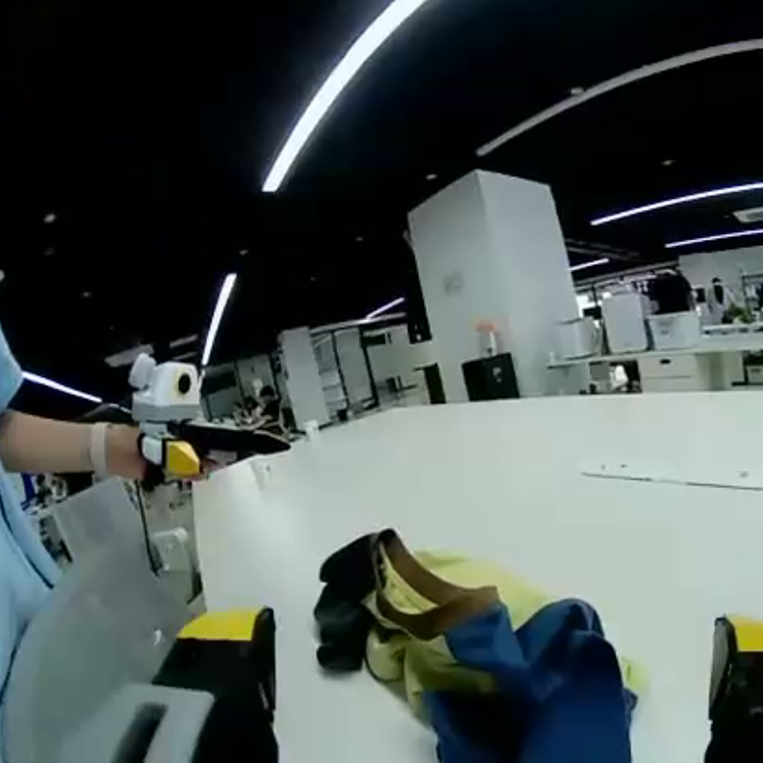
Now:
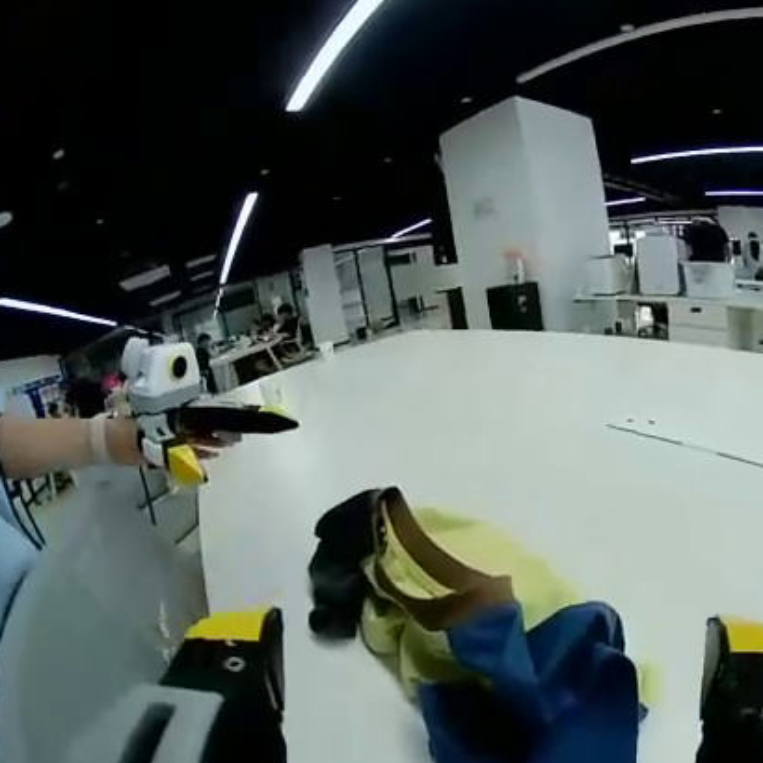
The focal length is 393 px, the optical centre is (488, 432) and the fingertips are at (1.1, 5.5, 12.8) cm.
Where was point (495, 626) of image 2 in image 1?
[483, 624]
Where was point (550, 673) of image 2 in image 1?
[536, 657]
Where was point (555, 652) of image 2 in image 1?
[540, 640]
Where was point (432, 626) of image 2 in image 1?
[428, 635]
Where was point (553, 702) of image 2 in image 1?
[543, 684]
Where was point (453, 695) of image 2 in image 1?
[454, 700]
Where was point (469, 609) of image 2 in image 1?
[459, 613]
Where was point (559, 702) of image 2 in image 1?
[548, 683]
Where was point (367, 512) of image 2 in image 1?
[367, 553]
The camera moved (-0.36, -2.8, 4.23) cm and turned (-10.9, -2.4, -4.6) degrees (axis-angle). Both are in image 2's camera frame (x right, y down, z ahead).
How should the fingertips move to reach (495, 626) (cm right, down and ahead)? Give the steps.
Match in image 1: (483, 624)
Lens distortion: significant, but it mostly cancels in the depth
With the camera's turn undone = (483, 624) rotated by (10.9, 2.4, 4.6) degrees = (488, 538)
Parallax in y = 538 - 626 = -88 px
Pixels from centre = 538 - 432 = 106 px
Depth = (focal length × move down - pixels from centre × move ahead) / parallax = (393 × (-2.8) - 106 × 4.23) / (-88) = (-1100.4 - 448.38) / (-88) = -1548.78 / (-88) = 17.6 cm
Right of the camera ≈ 0.4 cm
Down from the camera ≈ 9.5 cm
Offset = (right, down, depth) - fingertips = (0.4, 9.5, 17.6) - (1.1, 5.5, 12.8) = (-0.7, 4.0, 4.8) cm
Is that point where the fingertips would close? no
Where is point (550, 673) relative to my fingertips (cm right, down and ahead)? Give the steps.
Match in image 1: (536, 657)
Lens distortion: significant, but it mostly cancels in the depth
With the camera's turn undone = (536, 657) rotated by (10.9, 2.4, 4.6) degrees = (534, 571)
Parallax in y = 571 - 673 = -102 px
Pixels from centre = 571 - 432 = 139 px
Depth = (focal length × move down - pixels from centre × move ahead) / parallax = (393 × (-2.8) - 139 × 4.23) / (-102) = (-1100.4 - 587.97) / (-102) = -1688.37 / (-102) = 16.6 cm
Right of the camera ≈ 3.0 cm
Down from the camera ≈ 11.9 cm
Offset = (right, down, depth) - fingertips = (3.0, 11.9, 16.6) - (1.1, 5.5, 12.8) = (1.9, 6.4, 3.8) cm
Is that point where the fingertips would close? no
